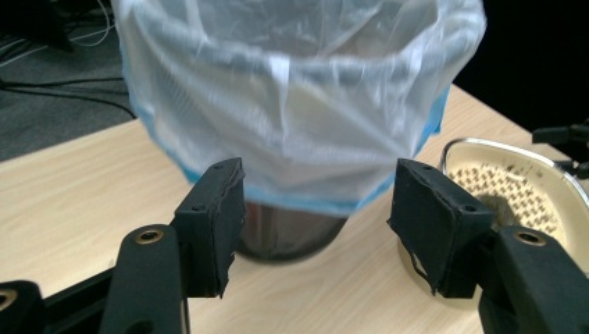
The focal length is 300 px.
From this vantage point, how far off is point x=286, y=223? A rough figure will do.
28cm
Estimate the camera's range to point x=29, y=34. A rough figure will do.
141cm
If you measured from the camera, would point x=53, y=38 or point x=336, y=253 be closer?
point x=336, y=253
